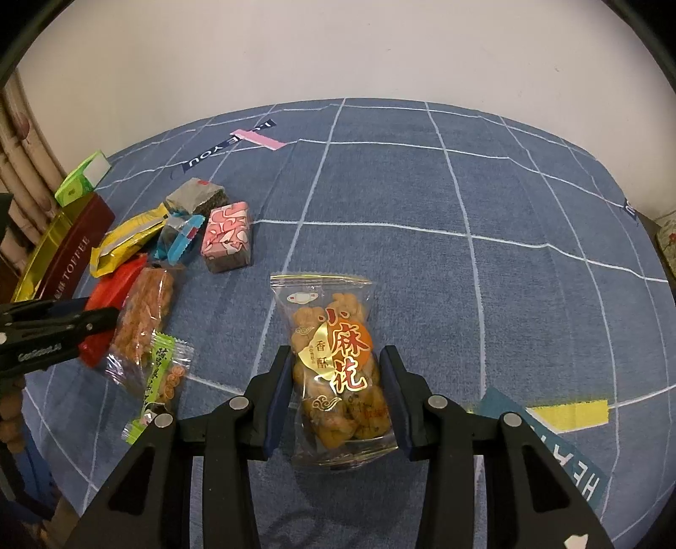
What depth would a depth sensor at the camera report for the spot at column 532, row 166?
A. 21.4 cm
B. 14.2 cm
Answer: A
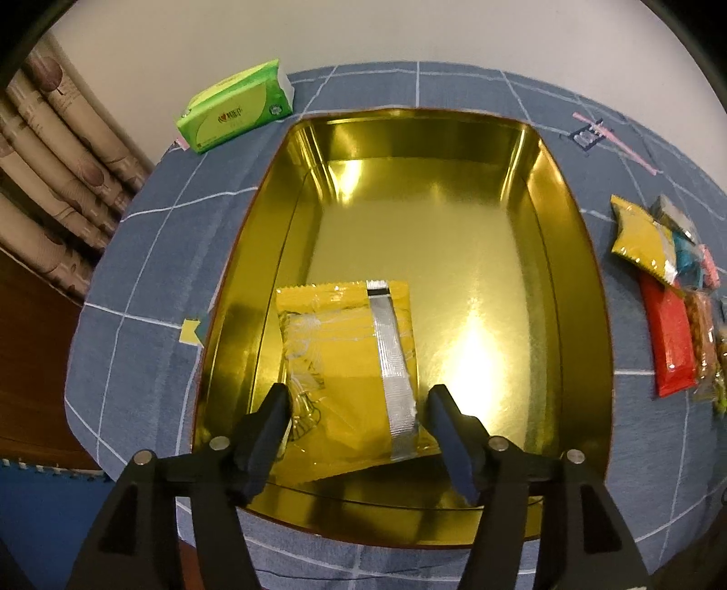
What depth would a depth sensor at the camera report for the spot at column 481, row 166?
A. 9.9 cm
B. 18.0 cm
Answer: B
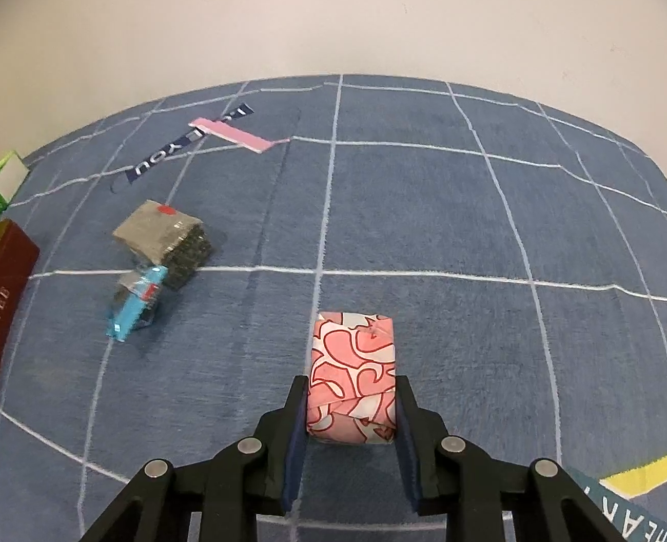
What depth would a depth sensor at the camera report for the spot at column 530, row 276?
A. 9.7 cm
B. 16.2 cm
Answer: B
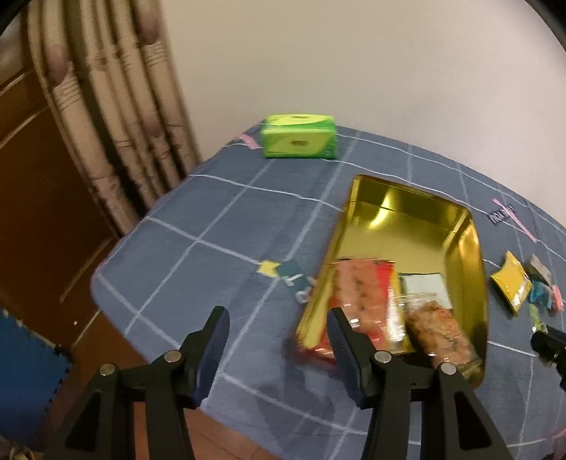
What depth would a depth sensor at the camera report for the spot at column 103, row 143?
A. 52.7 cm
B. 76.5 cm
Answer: A
